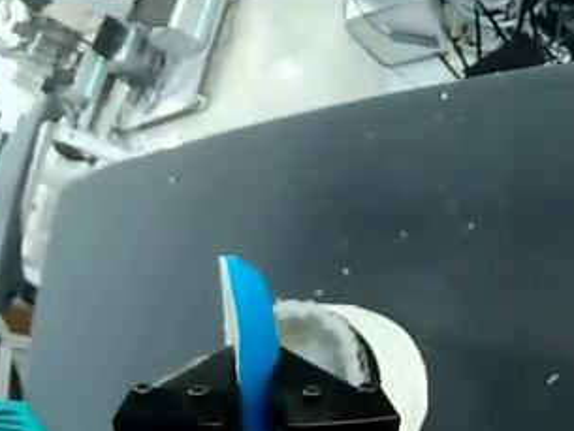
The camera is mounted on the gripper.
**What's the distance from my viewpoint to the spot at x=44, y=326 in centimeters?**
48.4 centimetres or so.

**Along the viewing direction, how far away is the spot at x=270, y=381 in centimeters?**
About 9.6 centimetres.

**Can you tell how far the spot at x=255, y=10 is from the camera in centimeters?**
Somewhere near 167.6 centimetres.

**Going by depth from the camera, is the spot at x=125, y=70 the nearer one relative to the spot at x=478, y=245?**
No.

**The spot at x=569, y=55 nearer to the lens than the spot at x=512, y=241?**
No.

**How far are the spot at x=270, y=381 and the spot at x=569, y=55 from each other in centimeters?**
Just about 93.6 centimetres.

